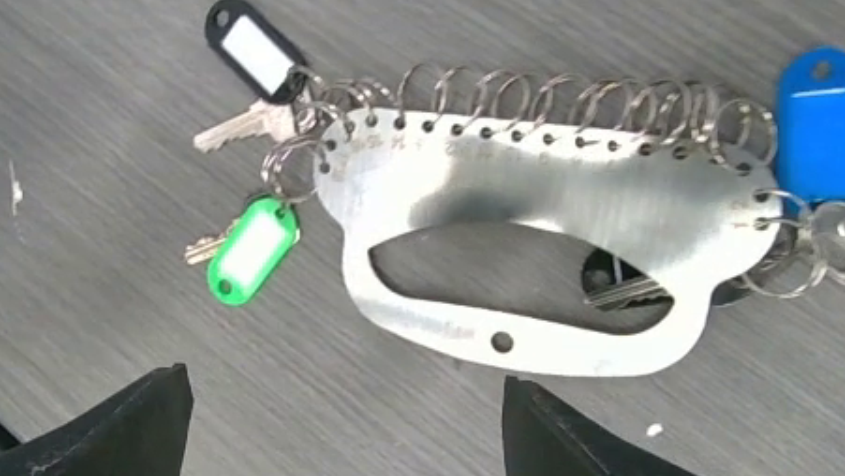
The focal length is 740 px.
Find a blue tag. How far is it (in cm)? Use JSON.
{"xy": [821, 92], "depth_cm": 21.0}
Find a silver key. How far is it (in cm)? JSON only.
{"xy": [266, 119], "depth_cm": 27.4}
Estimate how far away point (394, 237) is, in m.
0.27
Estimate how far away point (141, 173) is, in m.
0.30
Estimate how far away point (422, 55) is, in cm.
25.2
